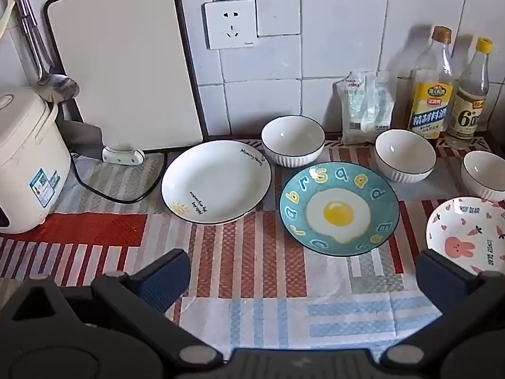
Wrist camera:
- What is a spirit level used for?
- It checks whether a surface is truly horizontal or vertical.
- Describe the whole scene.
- Several plates and white bowls sit on a striped, patterned cloth in front of a white tiled wall. A cream appliance, hanging utensils and a pale board are on the left, while two bottles and a plastic packet stand at the back right. Black gripper parts fill the bottom of the view.
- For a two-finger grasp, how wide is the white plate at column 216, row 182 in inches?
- 7.7 inches.
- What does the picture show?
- A robot gripper faces a kitchen counter set with plates, bowls, bottles and a cream-coloured appliance.
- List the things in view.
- Plates, bowls, bottles, packet, board, utensils, cream appliance, wall socket, patterned cloth, gripper
